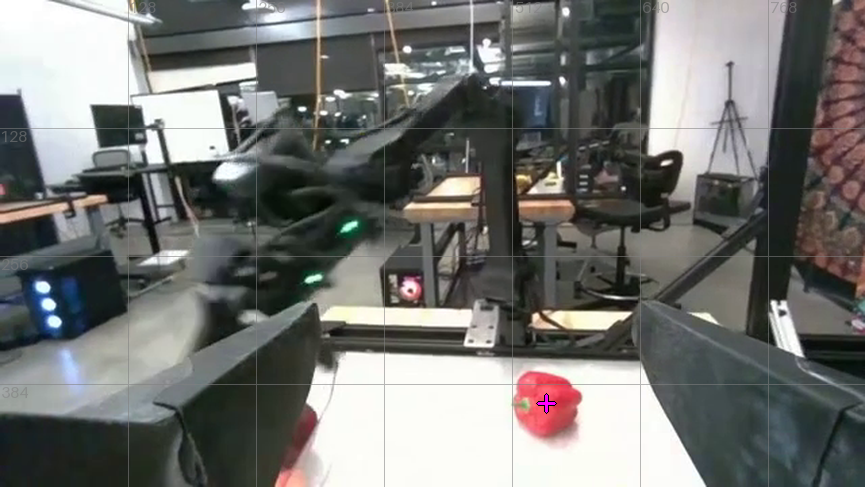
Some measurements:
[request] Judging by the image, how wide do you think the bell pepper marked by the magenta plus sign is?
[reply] 76 mm
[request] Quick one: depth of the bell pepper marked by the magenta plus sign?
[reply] 511 mm
